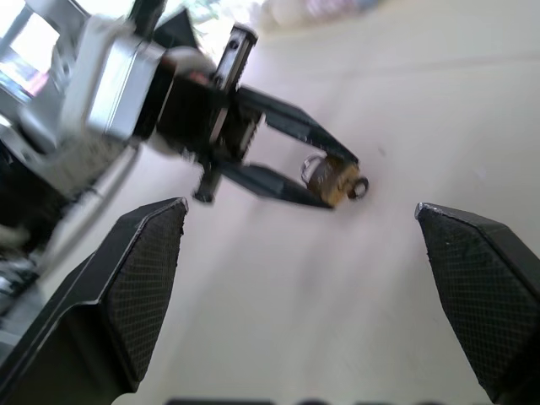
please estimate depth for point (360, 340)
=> 0.161 meters from the camera.
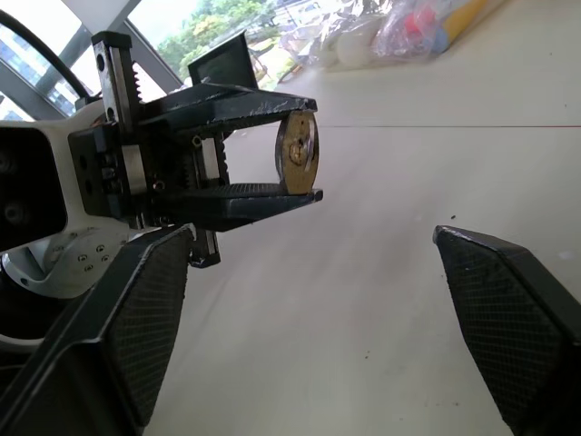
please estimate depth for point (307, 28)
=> 0.617 meters from the camera.
